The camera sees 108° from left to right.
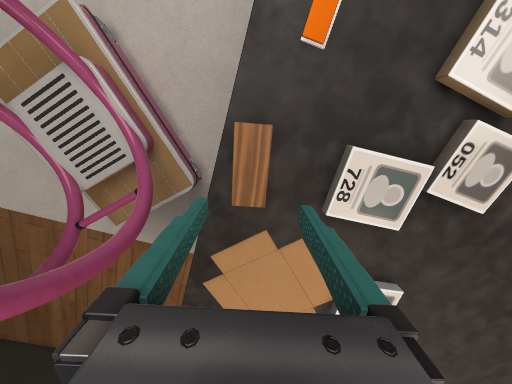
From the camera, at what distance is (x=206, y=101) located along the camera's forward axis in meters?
0.918

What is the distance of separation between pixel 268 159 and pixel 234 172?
6.0 centimetres

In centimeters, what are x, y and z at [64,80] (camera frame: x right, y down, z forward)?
(-66.3, -38.6, 64.7)

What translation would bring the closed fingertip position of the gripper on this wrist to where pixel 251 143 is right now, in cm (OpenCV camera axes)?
(-0.5, -9.2, 12.7)

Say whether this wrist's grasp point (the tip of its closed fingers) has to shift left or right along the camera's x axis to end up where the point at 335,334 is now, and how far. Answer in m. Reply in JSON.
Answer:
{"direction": "right", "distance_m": 0.024}

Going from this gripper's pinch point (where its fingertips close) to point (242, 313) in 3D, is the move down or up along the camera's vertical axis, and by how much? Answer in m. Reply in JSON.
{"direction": "down", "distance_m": 0.020}

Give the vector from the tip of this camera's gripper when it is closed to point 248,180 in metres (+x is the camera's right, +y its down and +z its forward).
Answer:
(-0.011, -0.035, 0.148)

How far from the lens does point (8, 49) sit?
0.680 m

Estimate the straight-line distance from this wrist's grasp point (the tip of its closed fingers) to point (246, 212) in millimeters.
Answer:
177

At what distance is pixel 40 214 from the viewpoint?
1.116m

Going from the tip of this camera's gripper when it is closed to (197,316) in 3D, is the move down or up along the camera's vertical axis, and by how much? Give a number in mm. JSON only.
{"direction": "down", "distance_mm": 19}

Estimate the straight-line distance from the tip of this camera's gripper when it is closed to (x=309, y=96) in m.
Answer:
0.209

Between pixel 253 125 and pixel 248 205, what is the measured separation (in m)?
0.134

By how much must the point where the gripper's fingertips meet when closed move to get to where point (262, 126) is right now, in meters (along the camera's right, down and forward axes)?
(0.012, -0.116, 0.119)

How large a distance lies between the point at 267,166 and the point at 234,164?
5.4 centimetres

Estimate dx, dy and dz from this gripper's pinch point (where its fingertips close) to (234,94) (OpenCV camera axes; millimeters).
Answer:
(-30, -160, 109)

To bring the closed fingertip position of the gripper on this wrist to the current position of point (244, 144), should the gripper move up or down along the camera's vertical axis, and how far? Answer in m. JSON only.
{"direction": "up", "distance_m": 0.091}

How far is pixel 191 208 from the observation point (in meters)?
0.140

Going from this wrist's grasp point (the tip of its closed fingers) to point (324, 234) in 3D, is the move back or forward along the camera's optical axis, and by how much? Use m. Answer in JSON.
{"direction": "back", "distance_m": 0.046}

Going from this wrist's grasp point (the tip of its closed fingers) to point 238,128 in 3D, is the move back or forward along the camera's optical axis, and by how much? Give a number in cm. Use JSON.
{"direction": "forward", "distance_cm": 11.9}
